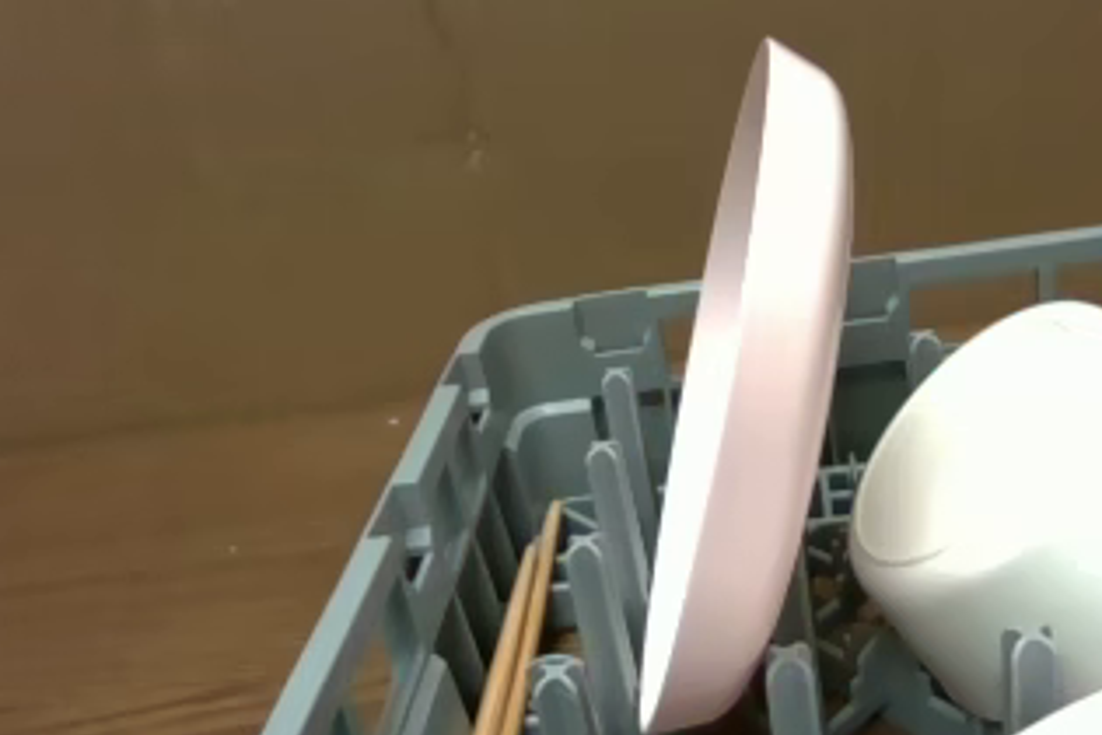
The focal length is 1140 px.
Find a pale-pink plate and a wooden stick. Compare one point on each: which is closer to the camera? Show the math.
Pale-pink plate: at (774, 281), depth ≈ 22.2 cm
Wooden stick: at (533, 586), depth ≈ 41.8 cm
Depths: 22.2 < 41.8
Answer: pale-pink plate
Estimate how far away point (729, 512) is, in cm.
22.4
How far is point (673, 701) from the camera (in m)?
0.250
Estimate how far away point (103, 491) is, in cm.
62.4
